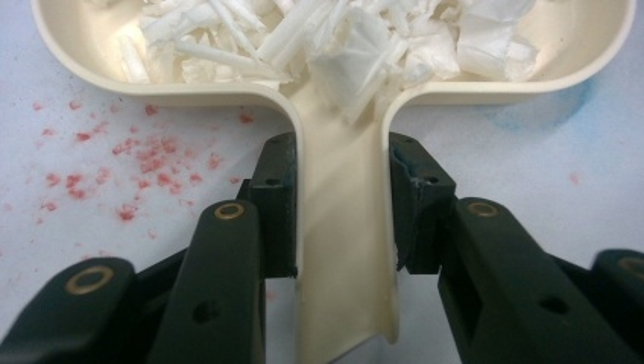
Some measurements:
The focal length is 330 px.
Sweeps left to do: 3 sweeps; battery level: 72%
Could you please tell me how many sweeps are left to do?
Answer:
There are 3 sweeps left to do.
Is pixel x=480, y=226 nearer the camera than the faint blue stain at x=532, y=114, or is it the reverse?
Answer:
Pixel x=480, y=226.
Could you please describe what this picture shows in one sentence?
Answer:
A black gripper holds the handle of a cream pan filled with crumpled white scraps, above a pale surface marked with red specks and a faint blue stain.
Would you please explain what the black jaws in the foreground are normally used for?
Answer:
They are normally used for gripping and holding objects.
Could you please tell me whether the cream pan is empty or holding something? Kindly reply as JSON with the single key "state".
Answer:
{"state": "holding something"}
